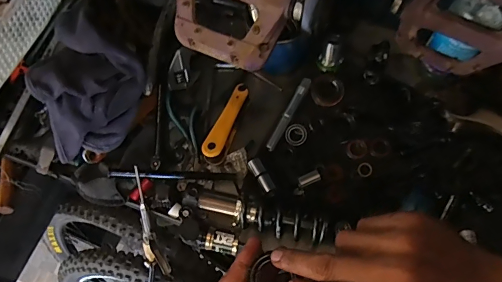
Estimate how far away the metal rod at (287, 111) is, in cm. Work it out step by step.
Endpoints: (309, 78), (268, 150)
True span ≈ 12.6 cm
Span in pixels = √((309 - 268)² + (150 - 78)²) = 83 px
Focal length ≈ 390 px
Distance from the camera = focal length · true span / span in pixels = 390 · 12.6 / 83 = 59.2 cm
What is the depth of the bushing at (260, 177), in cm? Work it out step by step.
Endpoints: (251, 159), (271, 193)
True span ≈ 5.8 cm
Span in pixels = √((271 - 251)² + (193 - 159)²) = 39 px
Distance from the camera = focal length · true span / span in pixels = 390 · 5.8 / 39 = 58.0 cm
